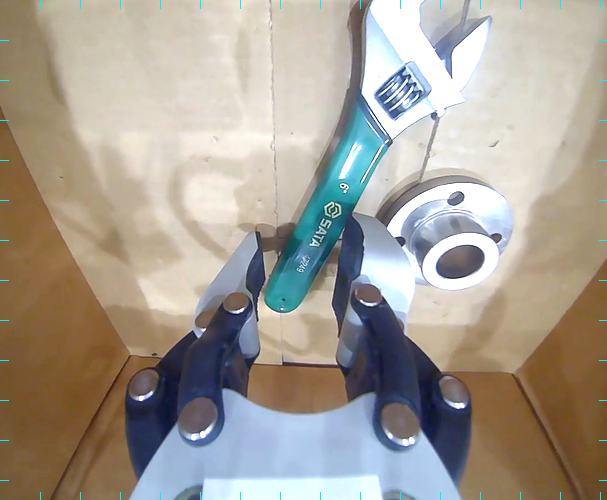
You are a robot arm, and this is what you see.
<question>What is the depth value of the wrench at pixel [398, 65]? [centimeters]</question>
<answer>Around 8.2cm.</answer>
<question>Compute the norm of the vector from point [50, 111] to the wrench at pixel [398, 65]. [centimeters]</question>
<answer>Around 13.6cm.</answer>
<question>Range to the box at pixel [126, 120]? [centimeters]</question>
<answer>10.3cm.</answer>
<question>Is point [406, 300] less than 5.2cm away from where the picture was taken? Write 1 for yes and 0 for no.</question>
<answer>0</answer>
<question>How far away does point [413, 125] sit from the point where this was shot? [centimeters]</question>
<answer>9.9cm or so.</answer>
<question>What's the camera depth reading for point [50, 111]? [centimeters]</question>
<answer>Maybe 10.1cm.</answer>
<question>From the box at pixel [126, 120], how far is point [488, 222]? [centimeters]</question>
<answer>Roughly 15.7cm in a straight line.</answer>
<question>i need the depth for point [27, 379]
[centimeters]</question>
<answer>It's about 11.7cm away.</answer>
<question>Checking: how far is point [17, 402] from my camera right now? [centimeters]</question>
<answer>I'd estimate 11.2cm.</answer>
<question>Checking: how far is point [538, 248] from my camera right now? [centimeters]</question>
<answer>Approximately 12.9cm.</answer>
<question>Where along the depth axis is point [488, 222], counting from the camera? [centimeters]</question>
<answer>It's roughly 11.3cm from the lens.</answer>
